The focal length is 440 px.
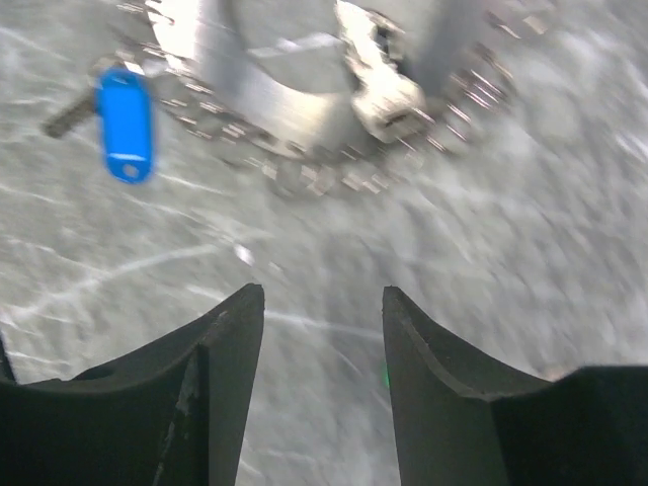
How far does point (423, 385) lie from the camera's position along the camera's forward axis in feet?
0.248

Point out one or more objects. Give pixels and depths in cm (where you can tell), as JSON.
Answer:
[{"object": "large flat metal keyring", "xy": [274, 91]}, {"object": "blue plastic tag", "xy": [125, 124], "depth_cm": 19.0}]

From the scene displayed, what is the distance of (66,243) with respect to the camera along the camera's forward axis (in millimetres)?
211

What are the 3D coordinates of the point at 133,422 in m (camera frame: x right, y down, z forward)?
(-0.025, 0.023, 0.057)

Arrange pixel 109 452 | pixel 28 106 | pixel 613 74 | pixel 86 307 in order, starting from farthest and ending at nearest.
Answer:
pixel 86 307 > pixel 28 106 > pixel 613 74 > pixel 109 452

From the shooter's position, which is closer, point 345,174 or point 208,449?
point 208,449

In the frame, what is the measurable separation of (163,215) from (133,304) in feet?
0.158

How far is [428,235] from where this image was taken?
19.4cm

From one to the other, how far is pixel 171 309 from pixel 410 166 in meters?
0.131

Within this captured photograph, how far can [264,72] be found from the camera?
18.1cm

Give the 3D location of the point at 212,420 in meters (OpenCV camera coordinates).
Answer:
(-0.023, 0.036, 0.091)

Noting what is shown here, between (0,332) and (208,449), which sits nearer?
(208,449)

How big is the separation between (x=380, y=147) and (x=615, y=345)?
0.143m

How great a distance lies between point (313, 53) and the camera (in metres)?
0.181

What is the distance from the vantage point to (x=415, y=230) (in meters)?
0.194

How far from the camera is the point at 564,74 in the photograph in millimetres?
174

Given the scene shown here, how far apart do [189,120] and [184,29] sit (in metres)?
0.036

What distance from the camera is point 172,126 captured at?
19.3 cm
